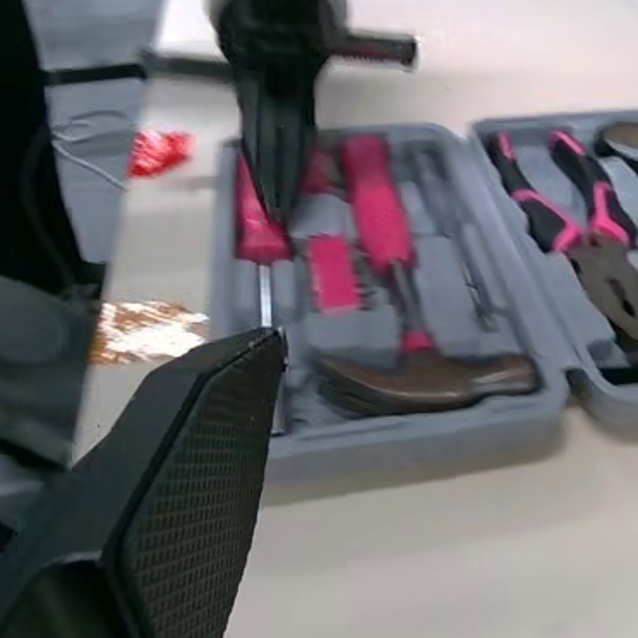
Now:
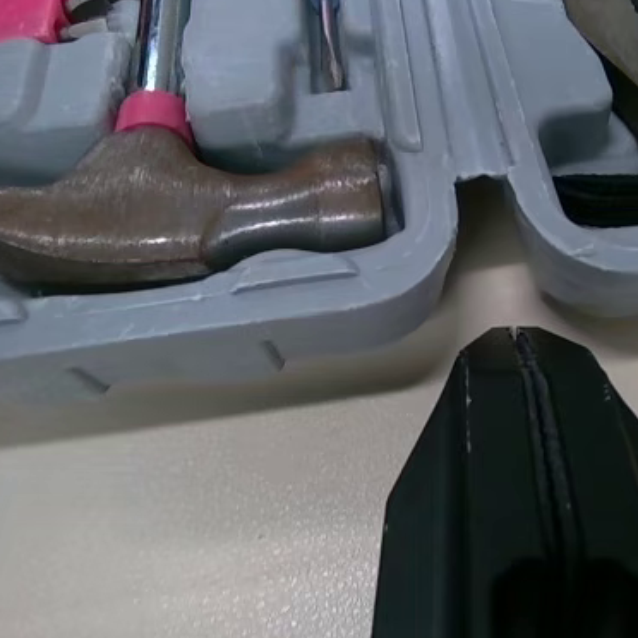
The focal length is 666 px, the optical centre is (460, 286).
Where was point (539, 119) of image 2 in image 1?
[587, 344]
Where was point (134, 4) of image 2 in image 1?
[382, 290]
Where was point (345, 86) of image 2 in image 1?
[496, 330]
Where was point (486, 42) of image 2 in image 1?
[558, 311]
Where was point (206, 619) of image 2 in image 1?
[484, 548]
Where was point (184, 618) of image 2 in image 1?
[475, 548]
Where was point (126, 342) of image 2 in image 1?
[453, 431]
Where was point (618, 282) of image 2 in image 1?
[631, 405]
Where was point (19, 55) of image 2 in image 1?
[354, 317]
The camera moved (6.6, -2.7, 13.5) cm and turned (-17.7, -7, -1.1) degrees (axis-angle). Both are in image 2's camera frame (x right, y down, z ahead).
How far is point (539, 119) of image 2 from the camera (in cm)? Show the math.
In image 1: (587, 344)
Lens distortion: small
Corrected for the turn = (587, 344) rotated by (17.7, 7, 1.1) degrees = (679, 137)
Disparity in x = 679 - 539 = 140 px
Pixels from centre = 679 - 460 = 219 px
Depth = (focal length · move right - pixels from centre · move ahead) / disparity = (666 · 6.6 - 219 · 13.5) / 140 = (4395.6 - 2956.5) / 140 = 1439.1 / 140 = 10.3 cm
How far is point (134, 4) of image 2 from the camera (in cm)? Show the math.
In image 1: (382, 290)
Lens distortion: small
Corrected for the turn = (382, 290) rotated by (17.7, 7, 1.1) degrees = (465, 78)
Disparity in x = 465 - 134 = 331 px
Pixels from centre = 465 - 460 = 5 px
Depth = (focal length · move right - pixels from centre · move ahead) / disparity = (666 · 6.6 - 5 · 13.5) / 331 = (4395.6 - 67.5) / 331 = 4328.1 / 331 = 13.1 cm
